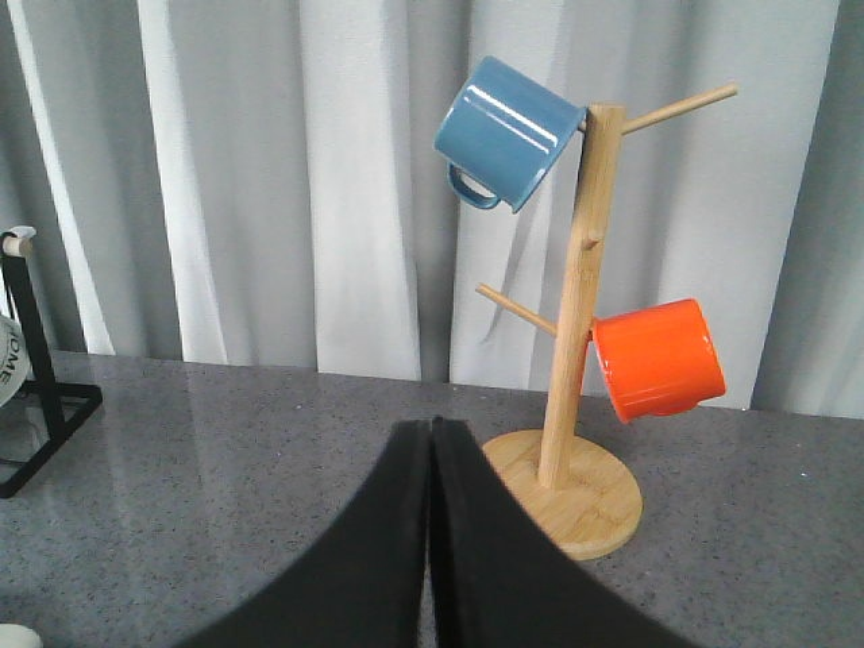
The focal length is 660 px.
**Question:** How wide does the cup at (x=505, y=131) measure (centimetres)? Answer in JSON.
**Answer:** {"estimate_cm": 6.6}

